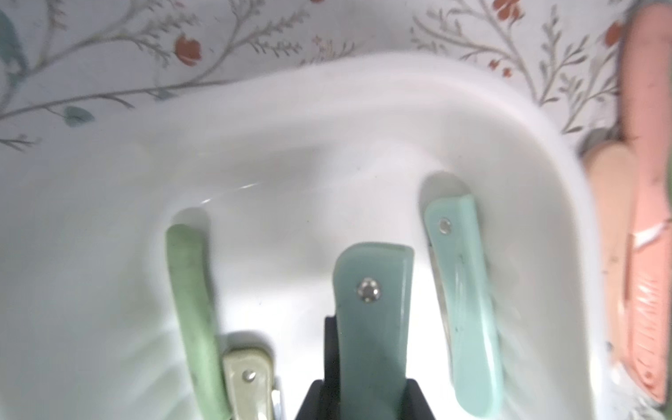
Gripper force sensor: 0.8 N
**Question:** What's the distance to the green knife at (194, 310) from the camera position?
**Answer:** 5.4 in.

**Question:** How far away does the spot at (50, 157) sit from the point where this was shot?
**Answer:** 5.7 in.

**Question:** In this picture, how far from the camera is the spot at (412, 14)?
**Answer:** 5.1 in.

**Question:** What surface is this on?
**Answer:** A white cloth with a floral print

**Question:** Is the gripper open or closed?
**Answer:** Closed around an object

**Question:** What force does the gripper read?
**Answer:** 0.8 N

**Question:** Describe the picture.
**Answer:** A gripper holds a teal folding-knife-like handle over a white tub with green, cream and teal ones inside, while pink and peach items lie outside on a floral cloth.

